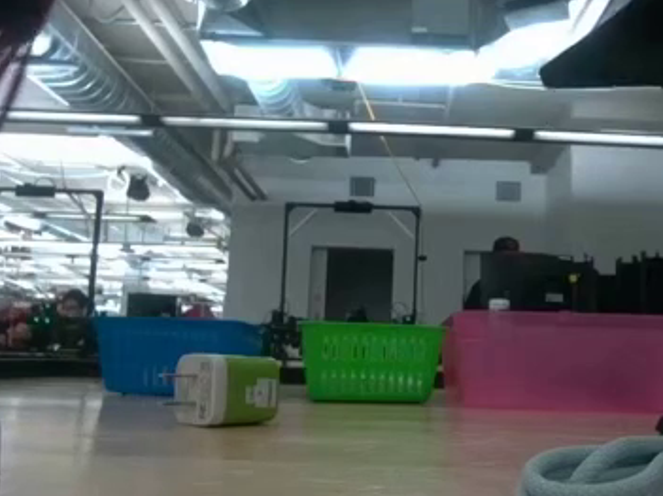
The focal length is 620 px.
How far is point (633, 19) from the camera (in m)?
0.319
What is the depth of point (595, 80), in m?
0.331
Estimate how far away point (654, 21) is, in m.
0.317
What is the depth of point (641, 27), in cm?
31.9
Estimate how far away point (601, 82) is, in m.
0.336
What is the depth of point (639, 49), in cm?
32.1
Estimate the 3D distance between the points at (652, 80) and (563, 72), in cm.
5.0
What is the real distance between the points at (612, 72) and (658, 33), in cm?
2.8
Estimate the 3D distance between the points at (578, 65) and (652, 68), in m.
0.038
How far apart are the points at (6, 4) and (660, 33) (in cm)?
30.5
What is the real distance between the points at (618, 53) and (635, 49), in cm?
0.8
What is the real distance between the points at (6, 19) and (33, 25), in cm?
1.0
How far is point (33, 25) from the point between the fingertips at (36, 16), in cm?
0.4
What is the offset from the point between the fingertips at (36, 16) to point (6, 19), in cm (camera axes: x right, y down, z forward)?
-1.0, 0.4, -0.4
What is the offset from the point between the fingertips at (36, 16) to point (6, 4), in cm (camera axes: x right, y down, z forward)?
-0.7, 0.0, -1.0
